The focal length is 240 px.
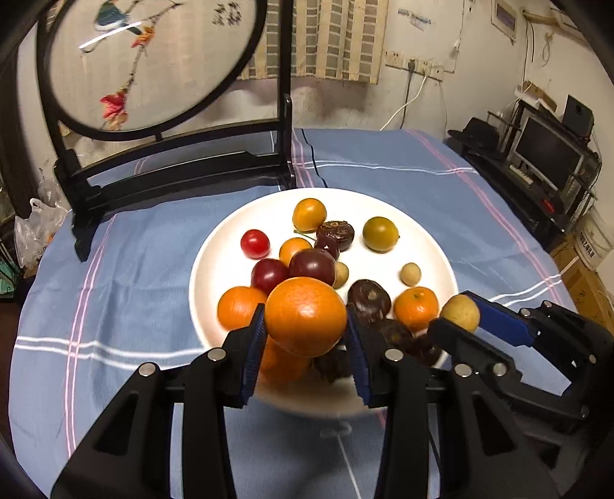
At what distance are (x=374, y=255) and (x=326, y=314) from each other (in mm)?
177

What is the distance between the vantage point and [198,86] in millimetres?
216

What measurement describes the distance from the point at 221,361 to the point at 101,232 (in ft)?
1.178

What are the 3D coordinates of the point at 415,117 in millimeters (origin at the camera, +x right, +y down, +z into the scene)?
(546, -666, 934)

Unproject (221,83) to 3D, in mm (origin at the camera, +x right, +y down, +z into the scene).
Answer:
(-102, -210, 225)

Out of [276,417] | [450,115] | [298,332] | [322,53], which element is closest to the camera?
[298,332]

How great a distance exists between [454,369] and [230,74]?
1.109 ft

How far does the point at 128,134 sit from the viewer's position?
21.0 centimetres

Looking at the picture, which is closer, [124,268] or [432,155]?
[124,268]

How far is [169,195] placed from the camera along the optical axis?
0.322 meters

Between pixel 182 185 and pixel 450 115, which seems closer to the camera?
pixel 182 185

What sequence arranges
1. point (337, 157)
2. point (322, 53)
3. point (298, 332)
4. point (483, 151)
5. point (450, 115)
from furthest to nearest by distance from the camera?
point (450, 115)
point (483, 151)
point (322, 53)
point (337, 157)
point (298, 332)

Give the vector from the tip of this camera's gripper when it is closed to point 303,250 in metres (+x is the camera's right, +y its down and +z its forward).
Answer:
(0.000, -0.036, 0.060)

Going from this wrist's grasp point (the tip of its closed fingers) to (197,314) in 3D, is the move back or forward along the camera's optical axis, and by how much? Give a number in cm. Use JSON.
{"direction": "forward", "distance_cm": 4.0}

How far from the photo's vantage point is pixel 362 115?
36.33 inches

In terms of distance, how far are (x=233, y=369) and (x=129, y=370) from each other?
17.8cm

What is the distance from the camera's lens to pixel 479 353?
0.263ft

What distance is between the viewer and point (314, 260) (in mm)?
183

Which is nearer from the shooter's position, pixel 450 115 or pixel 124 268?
pixel 124 268

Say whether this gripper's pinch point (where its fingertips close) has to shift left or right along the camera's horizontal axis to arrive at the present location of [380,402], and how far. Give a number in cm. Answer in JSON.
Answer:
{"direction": "right", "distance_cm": 2.6}

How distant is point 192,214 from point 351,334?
0.283m

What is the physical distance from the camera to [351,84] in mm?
806

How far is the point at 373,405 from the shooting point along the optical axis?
0.065 m

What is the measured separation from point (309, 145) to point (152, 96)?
31.2 centimetres

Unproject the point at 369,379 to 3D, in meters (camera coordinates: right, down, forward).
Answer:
(0.022, 0.043, 0.069)

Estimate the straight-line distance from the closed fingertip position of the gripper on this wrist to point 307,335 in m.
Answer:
0.035

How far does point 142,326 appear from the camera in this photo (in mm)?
190
